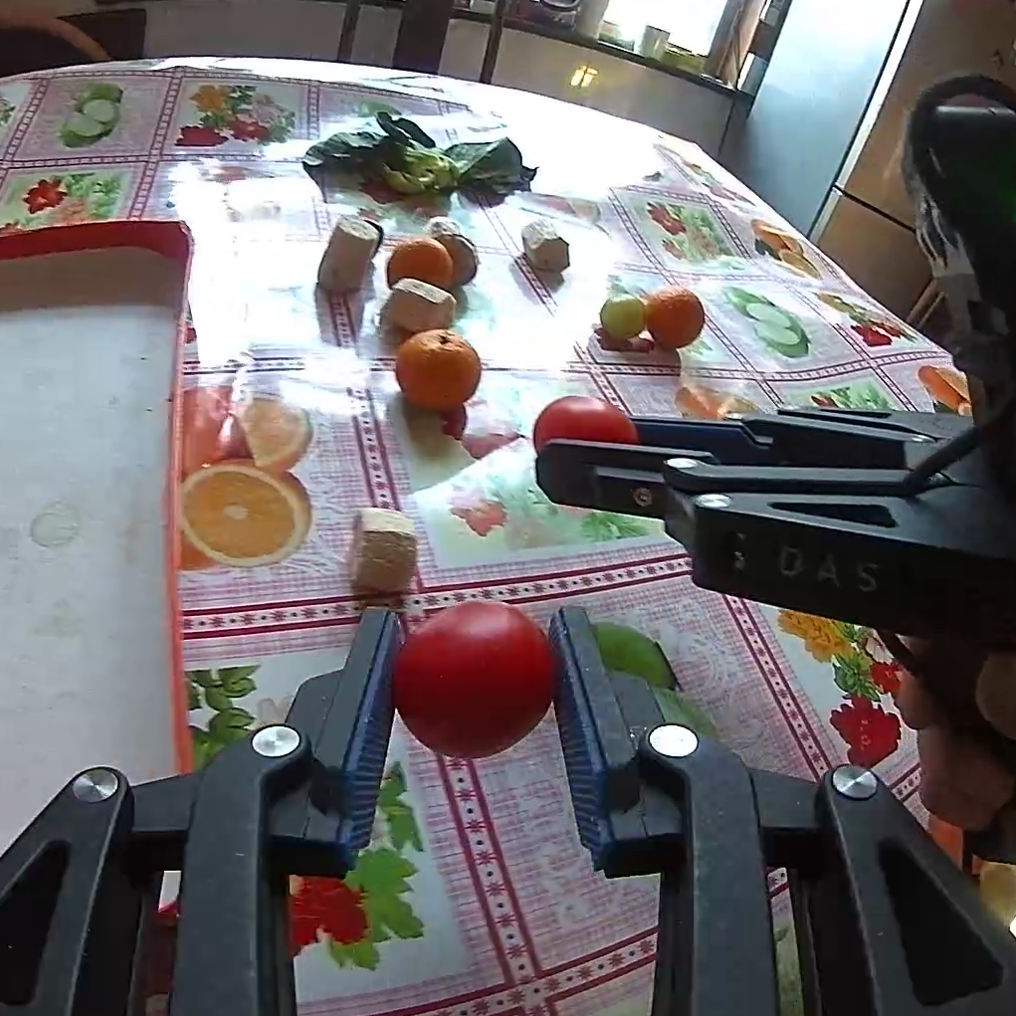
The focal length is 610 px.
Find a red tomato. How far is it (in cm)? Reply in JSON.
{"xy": [474, 678], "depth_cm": 10.0}
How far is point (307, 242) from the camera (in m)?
0.34
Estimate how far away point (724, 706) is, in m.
0.19
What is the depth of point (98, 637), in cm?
15.0
